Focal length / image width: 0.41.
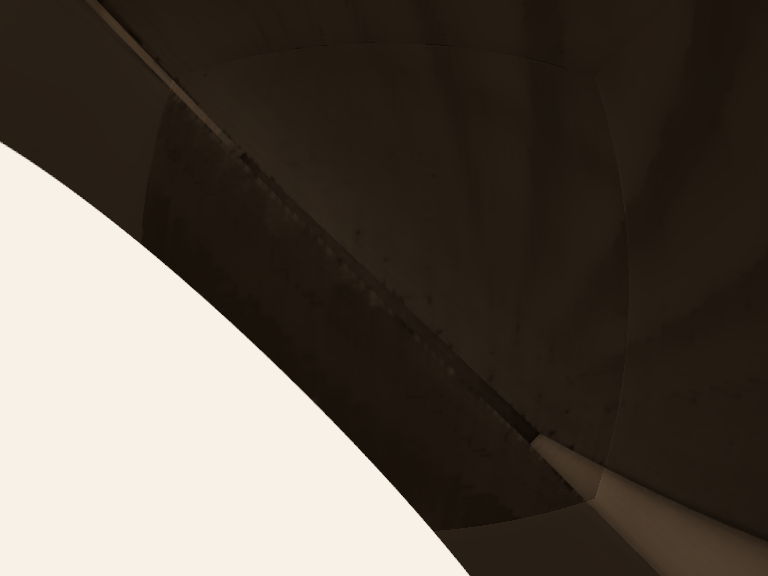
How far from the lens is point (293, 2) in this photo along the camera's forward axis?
89 millimetres

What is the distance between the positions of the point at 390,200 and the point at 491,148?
16.1cm

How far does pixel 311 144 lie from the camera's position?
297 mm

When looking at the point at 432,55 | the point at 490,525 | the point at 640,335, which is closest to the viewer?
the point at 490,525

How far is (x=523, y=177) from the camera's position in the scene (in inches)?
3.69

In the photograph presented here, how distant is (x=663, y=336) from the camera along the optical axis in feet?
0.270

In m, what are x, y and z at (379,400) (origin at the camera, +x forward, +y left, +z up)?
(0.030, 0.000, -0.011)

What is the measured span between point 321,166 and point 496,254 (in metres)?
0.268

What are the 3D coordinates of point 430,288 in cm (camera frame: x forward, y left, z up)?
(47.1, -7.1, -0.1)

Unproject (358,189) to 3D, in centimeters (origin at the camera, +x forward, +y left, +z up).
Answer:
(30.8, 2.6, 10.1)

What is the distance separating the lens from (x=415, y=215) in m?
0.231

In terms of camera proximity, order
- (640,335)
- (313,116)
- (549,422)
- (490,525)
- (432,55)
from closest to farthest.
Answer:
1. (490,525)
2. (432,55)
3. (640,335)
4. (313,116)
5. (549,422)

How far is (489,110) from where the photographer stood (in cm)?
7.9

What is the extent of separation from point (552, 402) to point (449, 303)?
8.34 inches

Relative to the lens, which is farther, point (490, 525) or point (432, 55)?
point (432, 55)

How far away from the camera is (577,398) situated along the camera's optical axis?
250 millimetres

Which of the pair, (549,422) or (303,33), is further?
(549,422)

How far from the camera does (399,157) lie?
0.534ft

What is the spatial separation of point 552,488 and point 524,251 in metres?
0.108

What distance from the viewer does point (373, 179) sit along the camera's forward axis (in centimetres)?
23.7

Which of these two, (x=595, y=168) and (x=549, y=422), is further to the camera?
(x=549, y=422)

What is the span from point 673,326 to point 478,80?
10.2cm

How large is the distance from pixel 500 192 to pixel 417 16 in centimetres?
7.3
